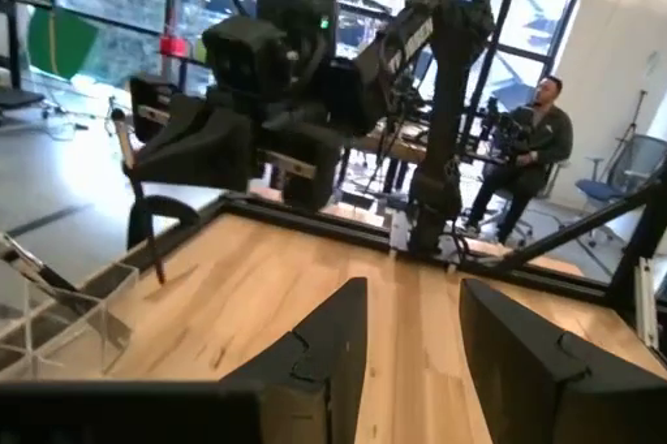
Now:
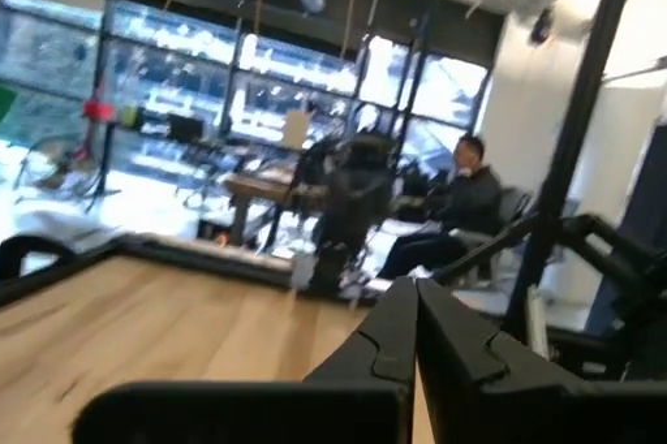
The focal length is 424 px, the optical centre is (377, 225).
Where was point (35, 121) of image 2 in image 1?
[112, 54]
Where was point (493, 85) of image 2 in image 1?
[579, 9]
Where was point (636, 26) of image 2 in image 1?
out of view
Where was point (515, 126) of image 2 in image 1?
[602, 56]
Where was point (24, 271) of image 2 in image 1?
[155, 232]
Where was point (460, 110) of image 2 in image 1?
[537, 37]
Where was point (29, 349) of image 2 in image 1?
[179, 314]
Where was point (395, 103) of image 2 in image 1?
hidden
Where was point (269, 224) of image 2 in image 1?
[337, 162]
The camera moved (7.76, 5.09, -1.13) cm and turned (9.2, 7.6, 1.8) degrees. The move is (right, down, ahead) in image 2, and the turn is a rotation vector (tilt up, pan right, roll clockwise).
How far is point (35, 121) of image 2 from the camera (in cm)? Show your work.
Match in image 1: (112, 54)
Lens distortion: small
With the camera's turn undone = (112, 54) rotated by (-9.2, -7.6, -1.8) degrees = (38, 126)
Parallax in y = 126 - 121 = 5 px, too small to triangulate
Depth by eye ≈ 371.4 cm
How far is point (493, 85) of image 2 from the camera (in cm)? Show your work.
Match in image 1: (579, 9)
Lens distortion: small
With the camera's turn undone = (579, 9) rotated by (-9.2, -7.6, -1.8) degrees = (498, 92)
Parallax in y = 92 - 85 = 7 px, too small to triangulate
Depth by eye ≈ 418.2 cm
